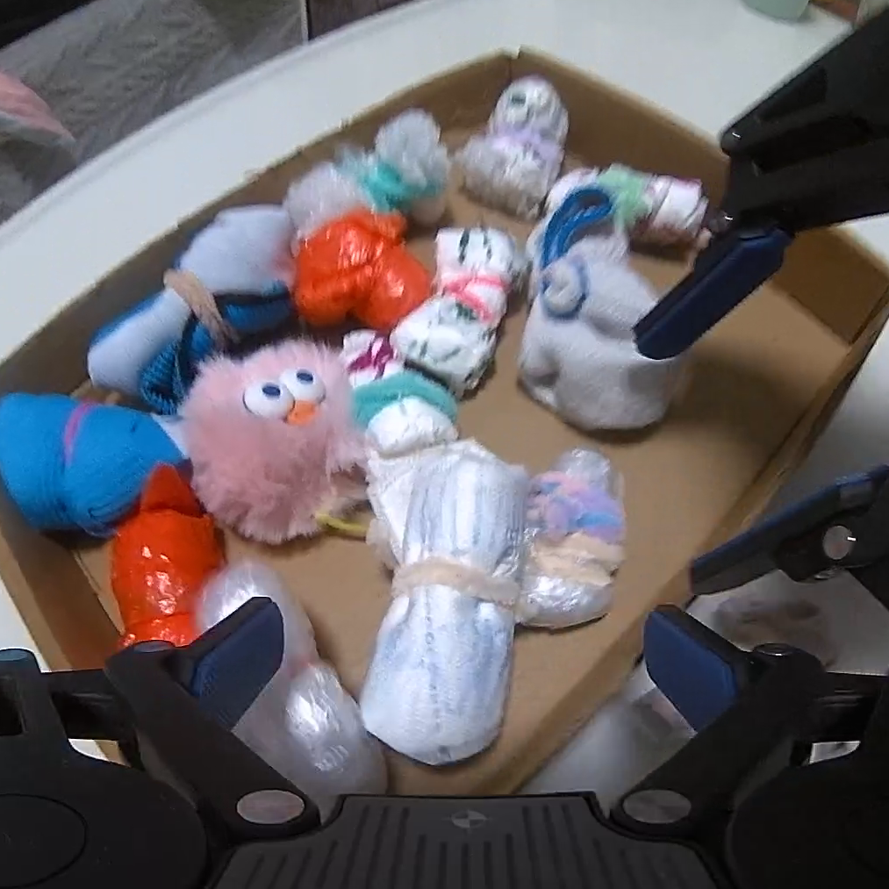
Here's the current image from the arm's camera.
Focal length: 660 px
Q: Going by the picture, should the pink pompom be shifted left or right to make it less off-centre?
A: Right
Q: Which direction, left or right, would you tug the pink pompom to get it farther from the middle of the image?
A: Left
